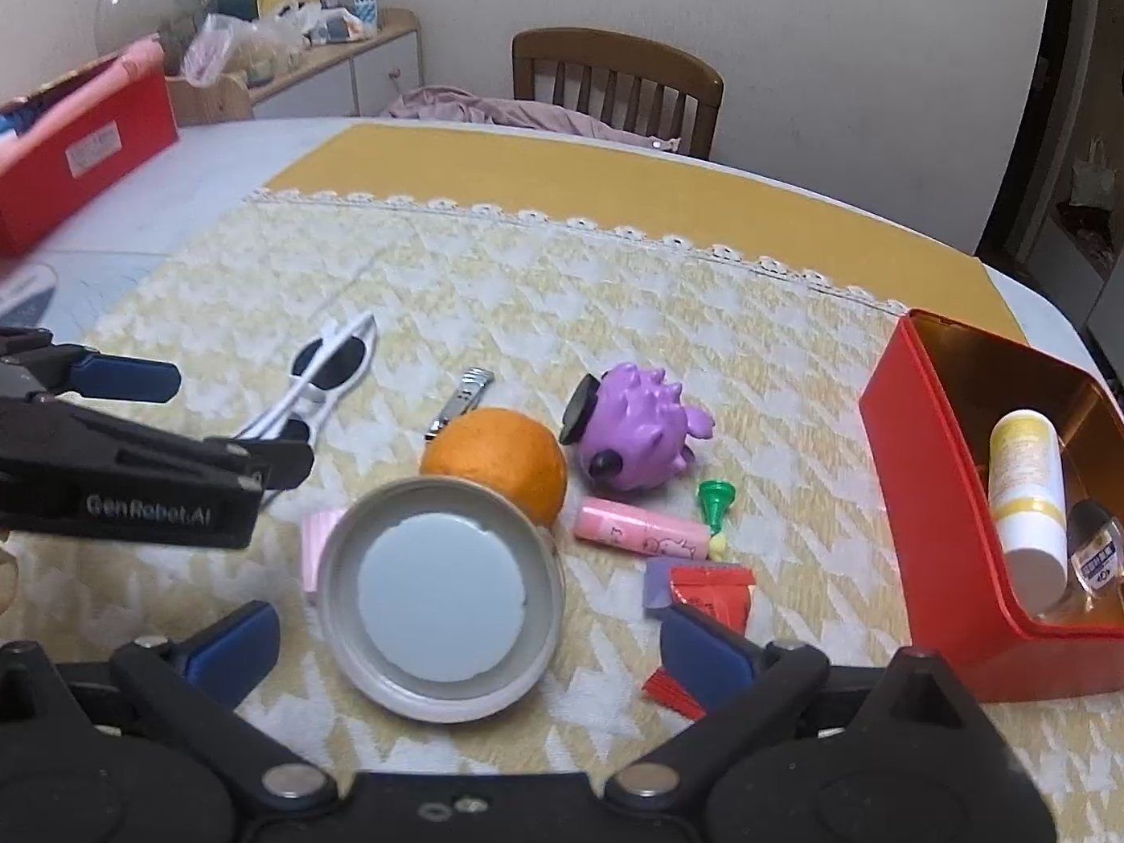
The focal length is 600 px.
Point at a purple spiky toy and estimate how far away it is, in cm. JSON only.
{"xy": [626, 422], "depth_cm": 22.2}
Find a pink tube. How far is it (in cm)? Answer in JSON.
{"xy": [613, 524], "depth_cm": 22.4}
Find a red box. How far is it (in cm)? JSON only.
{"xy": [908, 415], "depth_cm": 22.8}
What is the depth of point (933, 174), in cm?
85.7
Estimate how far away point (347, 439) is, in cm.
27.4
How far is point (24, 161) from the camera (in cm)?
40.8
